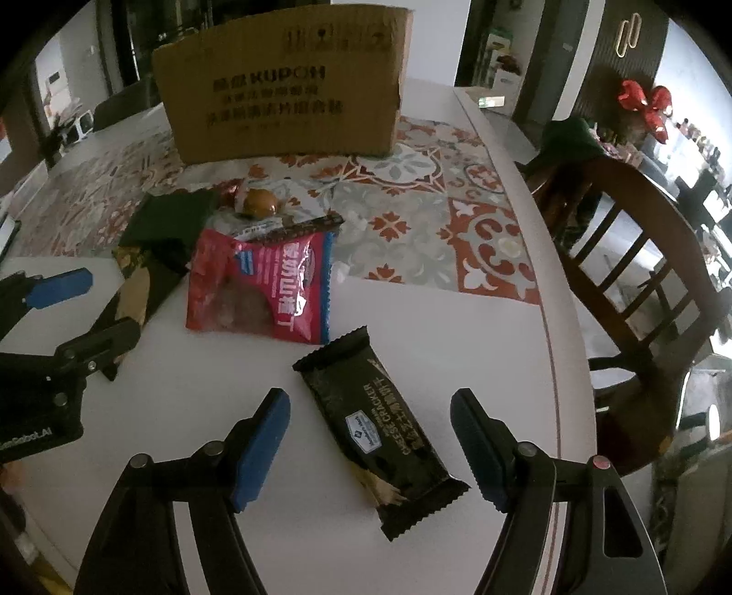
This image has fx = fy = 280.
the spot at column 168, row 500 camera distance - 2.0 in.
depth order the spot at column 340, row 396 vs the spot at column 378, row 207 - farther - The spot at column 378, row 207.
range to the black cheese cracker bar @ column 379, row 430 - 4.5 in.
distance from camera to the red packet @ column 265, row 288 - 5.2 in.
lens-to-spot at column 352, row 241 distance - 7.1 in.
